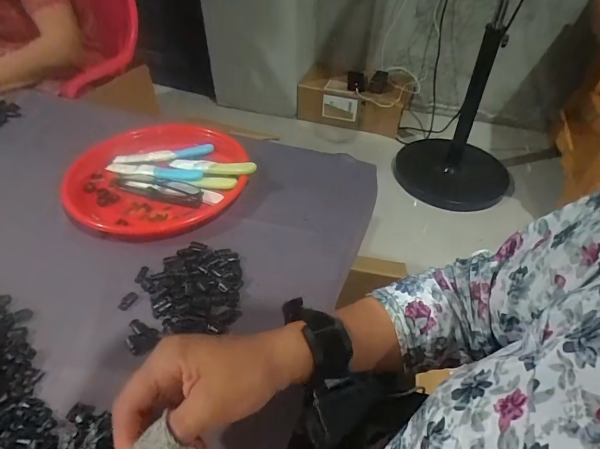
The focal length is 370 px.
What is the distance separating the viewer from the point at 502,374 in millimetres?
213

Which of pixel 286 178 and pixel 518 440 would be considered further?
pixel 286 178

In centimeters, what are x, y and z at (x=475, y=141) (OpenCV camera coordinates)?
(93.2, -44.3, 197.4)

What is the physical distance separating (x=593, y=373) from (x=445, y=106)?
214.0 cm

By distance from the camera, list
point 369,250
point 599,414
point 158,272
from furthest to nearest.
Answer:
point 369,250 → point 158,272 → point 599,414

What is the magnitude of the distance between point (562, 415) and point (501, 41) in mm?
1408

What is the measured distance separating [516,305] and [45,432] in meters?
0.397

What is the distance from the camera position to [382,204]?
4.497ft

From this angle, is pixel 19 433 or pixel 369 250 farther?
pixel 369 250

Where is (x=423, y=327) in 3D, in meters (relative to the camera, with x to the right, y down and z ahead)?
(0.107, 0.089, 0.321)

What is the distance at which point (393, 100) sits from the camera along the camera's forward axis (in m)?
1.790

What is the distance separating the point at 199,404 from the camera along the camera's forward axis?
233 mm

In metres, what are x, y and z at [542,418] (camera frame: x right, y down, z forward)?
(0.116, 0.093, 0.177)

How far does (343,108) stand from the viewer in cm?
179.9

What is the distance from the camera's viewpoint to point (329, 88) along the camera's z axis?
1.814m

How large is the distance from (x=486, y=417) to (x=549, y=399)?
0.034 metres

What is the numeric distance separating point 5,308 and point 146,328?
0.524 feet

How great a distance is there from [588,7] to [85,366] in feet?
7.753

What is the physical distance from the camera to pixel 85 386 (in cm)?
34.8

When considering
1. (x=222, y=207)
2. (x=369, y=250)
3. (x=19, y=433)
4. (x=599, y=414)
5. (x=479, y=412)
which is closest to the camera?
(x=599, y=414)

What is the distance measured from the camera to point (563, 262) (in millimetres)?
238

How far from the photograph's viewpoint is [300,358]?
274 mm

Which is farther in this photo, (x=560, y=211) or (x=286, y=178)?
(x=286, y=178)
